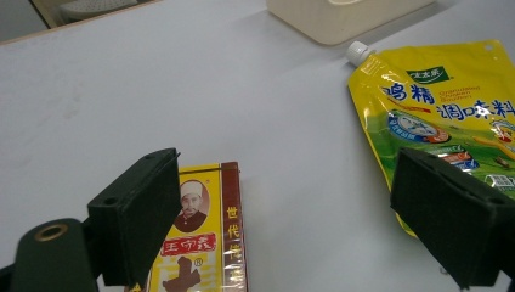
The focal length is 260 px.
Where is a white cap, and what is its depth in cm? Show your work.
Pixel: (358, 51)
Endpoints: (351, 44), (365, 58)
Apparent size = √((365 − 351)² + (58 − 44)²) = 20 px
True size ≈ 1.9 cm
Depth = focal length × true size / apparent size = 260 × 1.9 / 20 = 24.7 cm
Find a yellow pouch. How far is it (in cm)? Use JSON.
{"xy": [434, 93], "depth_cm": 22.7}
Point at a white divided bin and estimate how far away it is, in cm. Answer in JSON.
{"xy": [332, 21], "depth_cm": 26.0}
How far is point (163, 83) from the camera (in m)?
0.26
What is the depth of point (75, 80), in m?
0.27
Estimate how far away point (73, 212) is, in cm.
17.5
